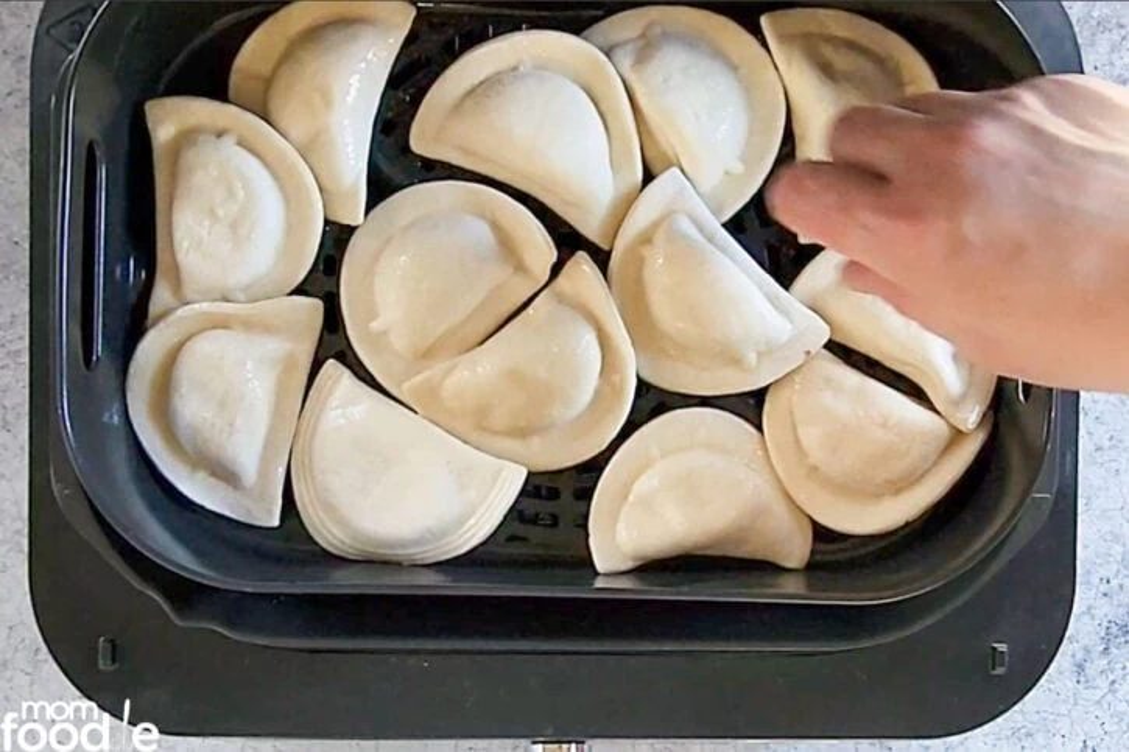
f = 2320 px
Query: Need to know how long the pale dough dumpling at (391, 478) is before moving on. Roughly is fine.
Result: 7 cm.
